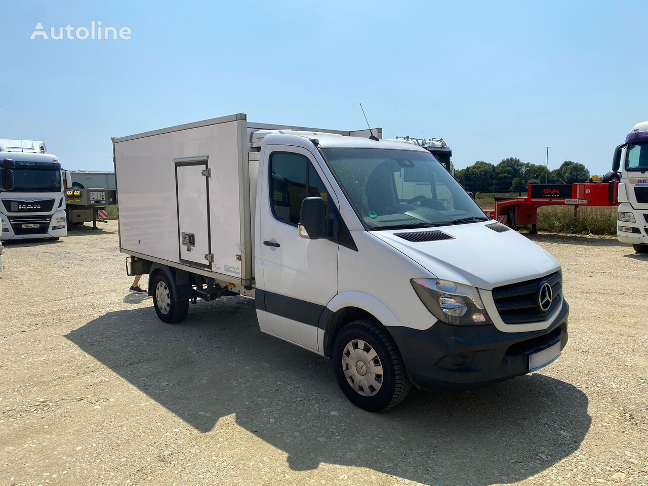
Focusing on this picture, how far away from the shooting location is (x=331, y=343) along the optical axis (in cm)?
472

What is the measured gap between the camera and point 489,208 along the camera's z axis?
1927 cm

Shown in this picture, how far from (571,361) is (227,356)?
3.84 metres

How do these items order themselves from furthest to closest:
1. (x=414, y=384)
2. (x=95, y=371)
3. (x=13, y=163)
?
(x=13, y=163) → (x=95, y=371) → (x=414, y=384)

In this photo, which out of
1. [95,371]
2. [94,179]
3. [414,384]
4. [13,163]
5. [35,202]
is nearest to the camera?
[414,384]

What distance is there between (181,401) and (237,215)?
2.01 metres

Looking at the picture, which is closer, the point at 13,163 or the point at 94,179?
the point at 13,163

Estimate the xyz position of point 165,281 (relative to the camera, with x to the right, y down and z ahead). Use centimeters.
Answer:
(-230, 55, 742)

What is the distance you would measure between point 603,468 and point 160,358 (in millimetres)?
4580

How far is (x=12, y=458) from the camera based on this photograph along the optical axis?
3859 mm

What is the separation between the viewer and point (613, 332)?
6520 millimetres

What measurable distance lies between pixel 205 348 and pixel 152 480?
2.87 meters

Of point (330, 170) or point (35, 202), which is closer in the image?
point (330, 170)

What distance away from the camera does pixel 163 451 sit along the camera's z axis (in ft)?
12.8

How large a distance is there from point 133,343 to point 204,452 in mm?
3165

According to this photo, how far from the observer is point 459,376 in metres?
3.83

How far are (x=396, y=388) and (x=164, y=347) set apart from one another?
347 cm

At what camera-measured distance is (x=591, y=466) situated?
11.6 feet

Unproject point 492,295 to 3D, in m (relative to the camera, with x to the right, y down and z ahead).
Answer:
(1.26, 0.39, 3.83)

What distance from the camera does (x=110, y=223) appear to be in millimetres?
29219

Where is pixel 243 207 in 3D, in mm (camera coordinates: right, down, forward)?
(-874, -386, 5551)

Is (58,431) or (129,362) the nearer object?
(58,431)

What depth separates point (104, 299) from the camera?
931 cm
